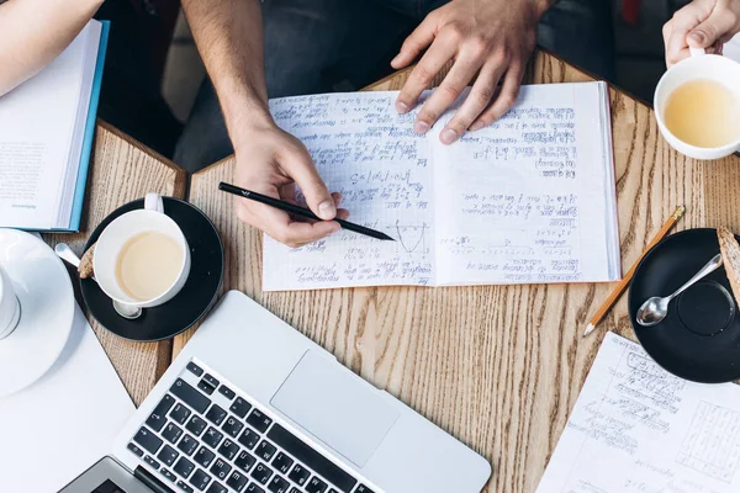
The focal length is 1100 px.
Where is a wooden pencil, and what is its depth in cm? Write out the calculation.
Location: (632, 272)
Edge pixels: (583, 335), (682, 206)
Size in the image = √((682 - 583)² + (335 - 206)²) = 163 px
Physical size ≈ 15.1 cm
Depth = focal length · physical size / size in the image = 1100 · 15.1 / 163 = 101.9 cm
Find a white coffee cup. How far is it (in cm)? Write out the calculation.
Location: (120, 240)
Edge pixels: (115, 300), (160, 196)
Size in the image = √((160 - 115)² + (300 - 196)²) = 113 px
Physical size ≈ 10.7 cm
Depth = focal length · physical size / size in the image = 1100 · 10.7 / 113 = 104.2 cm
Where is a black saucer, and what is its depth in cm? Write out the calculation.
Location: (189, 293)
Edge pixels: (117, 334), (213, 226)
Size in the image = √((213 - 117)² + (334 - 226)²) = 144 px
Physical size ≈ 14.0 cm
Depth = focal length · physical size / size in the image = 1100 · 14.0 / 144 = 106.9 cm
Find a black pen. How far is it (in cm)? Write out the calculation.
Location: (299, 210)
Edge pixels: (218, 185), (394, 240)
Size in the image = √((394 - 218)² + (240 - 185)²) = 184 px
Physical size ≈ 17.3 cm
Depth = focal length · physical size / size in the image = 1100 · 17.3 / 184 = 103.4 cm
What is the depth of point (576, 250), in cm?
103.6
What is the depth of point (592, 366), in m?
1.015
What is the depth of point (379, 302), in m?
1.051
